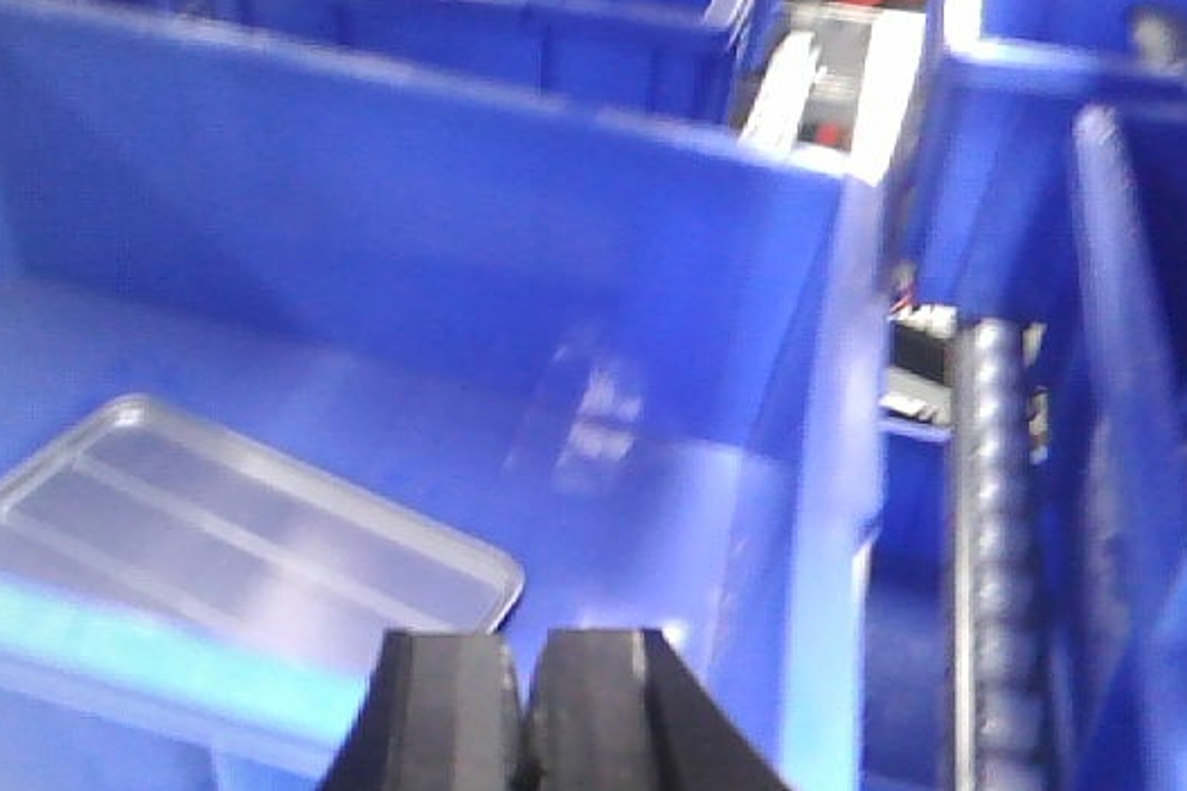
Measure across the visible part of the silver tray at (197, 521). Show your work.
Actual span ≈ 23.9 cm
Endpoints: (9, 472), (514, 605)
Span in pixels = √((514 − 9)² + (605 − 472)²) = 522 px
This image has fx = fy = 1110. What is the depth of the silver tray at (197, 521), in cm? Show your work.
Depth = focal length × actual span ÷ span in pixels = 1110 × 23.9 ÷ 522 = 50.8 cm
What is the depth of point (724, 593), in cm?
49.2
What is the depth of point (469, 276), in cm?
55.7
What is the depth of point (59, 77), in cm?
56.6
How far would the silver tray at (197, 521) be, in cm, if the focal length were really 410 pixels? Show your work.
Depth = focal length × actual span ÷ span in pixels = 410 × 23.9 ÷ 522 = 18.8 cm
